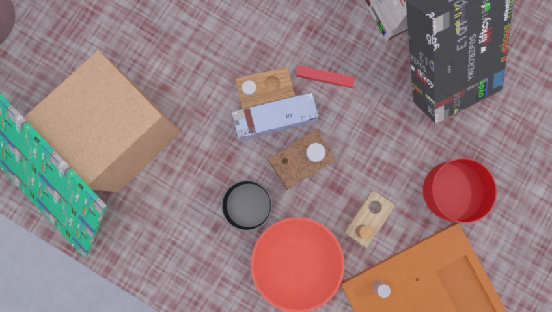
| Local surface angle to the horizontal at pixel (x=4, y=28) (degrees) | 86 |
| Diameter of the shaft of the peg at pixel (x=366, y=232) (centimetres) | 1.6 |
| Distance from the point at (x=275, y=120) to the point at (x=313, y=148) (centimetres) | 5.7 |
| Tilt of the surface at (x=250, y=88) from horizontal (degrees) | 1 |
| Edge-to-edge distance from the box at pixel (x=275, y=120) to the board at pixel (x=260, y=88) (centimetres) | 0.5 |
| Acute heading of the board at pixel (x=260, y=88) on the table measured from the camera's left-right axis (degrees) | 14 |
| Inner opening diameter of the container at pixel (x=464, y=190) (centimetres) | 7.3 |
